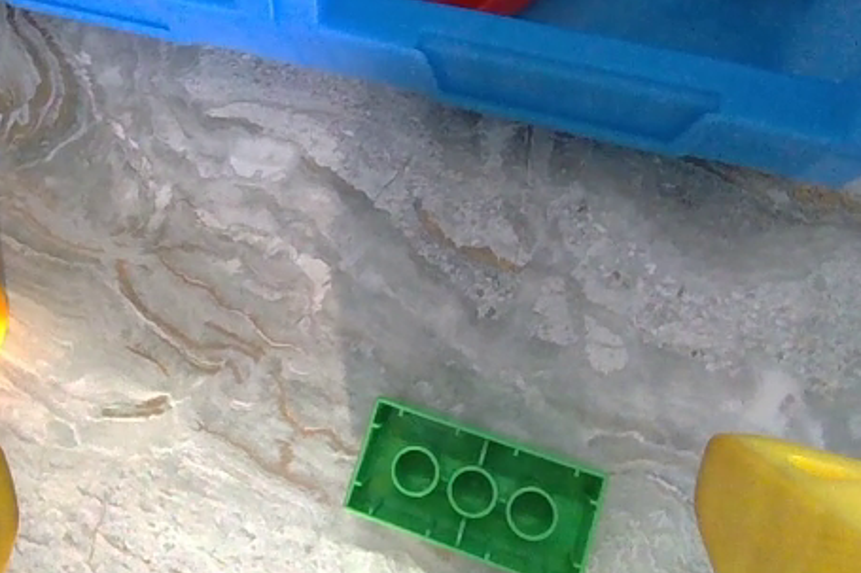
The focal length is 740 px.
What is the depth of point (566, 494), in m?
0.20
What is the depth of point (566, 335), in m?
0.22
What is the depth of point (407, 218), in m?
0.24
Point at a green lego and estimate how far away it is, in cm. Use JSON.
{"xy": [479, 494], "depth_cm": 20.1}
